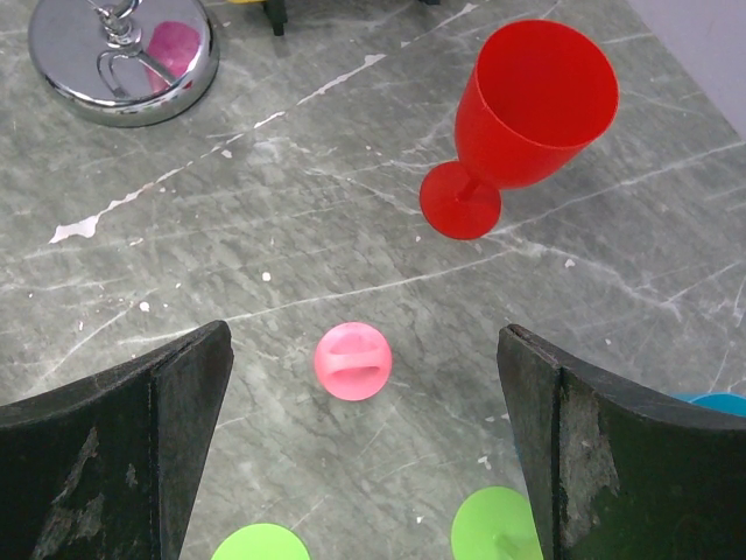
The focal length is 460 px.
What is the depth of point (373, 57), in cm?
42.8
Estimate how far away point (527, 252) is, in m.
0.409
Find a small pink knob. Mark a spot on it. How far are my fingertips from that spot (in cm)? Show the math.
Where the fingertips would meet: pixel (372, 328), depth ≈ 14.9 cm
Small pink knob: pixel (353, 352), depth ≈ 23.7 cm
Forward = object depth - fingertip depth = 23.7 - 14.9 = 8.8 cm
Right of the fingertips ≈ -1.1 cm
Down from the fingertips ≈ 2.3 cm
Distance = √(forward² + right² + down²) = √(8.8² + (-1.1)² + 2.3²) = 9.2 cm
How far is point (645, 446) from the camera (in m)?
0.069
